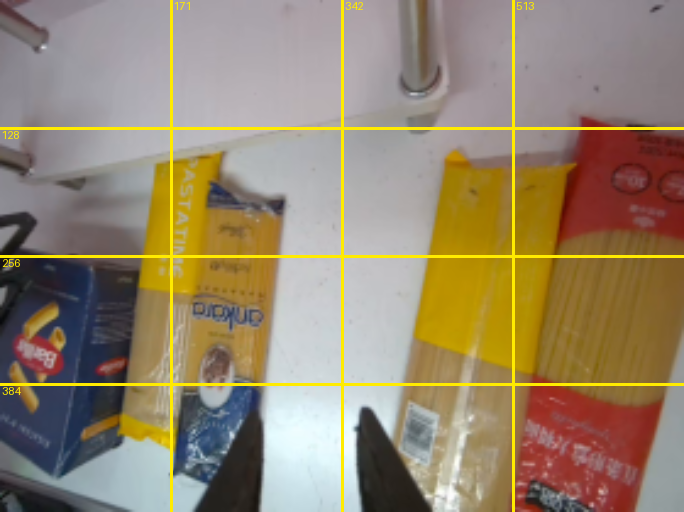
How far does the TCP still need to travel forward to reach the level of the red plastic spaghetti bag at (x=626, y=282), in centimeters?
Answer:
12
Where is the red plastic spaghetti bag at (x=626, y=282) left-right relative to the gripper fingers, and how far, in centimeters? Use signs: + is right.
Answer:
22
